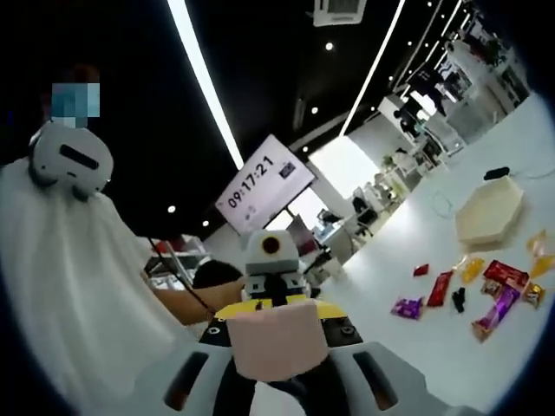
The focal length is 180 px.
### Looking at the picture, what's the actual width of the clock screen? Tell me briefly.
The clock screen measures 13.3 inches across.

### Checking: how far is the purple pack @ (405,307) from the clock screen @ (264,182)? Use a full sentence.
distance from the purple pack to the clock screen is roughly 35.3 inches

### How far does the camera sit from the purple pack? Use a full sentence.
The distance between the lens and the purple pack is 10.0 inches.

